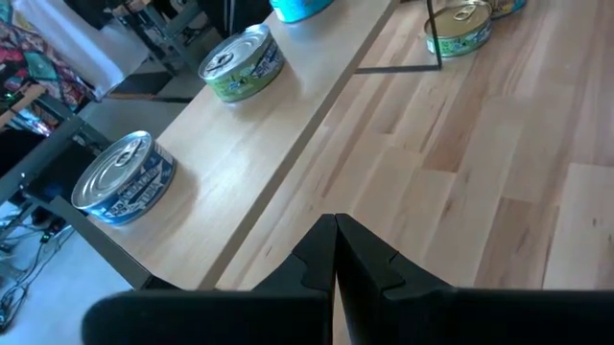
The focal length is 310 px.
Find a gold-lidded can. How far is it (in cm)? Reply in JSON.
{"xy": [463, 24], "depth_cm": 41.8}
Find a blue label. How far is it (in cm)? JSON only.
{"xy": [129, 202], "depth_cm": 25.2}
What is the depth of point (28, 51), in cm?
370.0
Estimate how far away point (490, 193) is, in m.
0.292
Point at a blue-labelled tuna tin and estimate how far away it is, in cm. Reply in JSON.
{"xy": [125, 181], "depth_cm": 24.6}
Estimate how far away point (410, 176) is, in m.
0.344
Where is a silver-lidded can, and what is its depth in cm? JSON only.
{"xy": [242, 66], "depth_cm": 29.0}
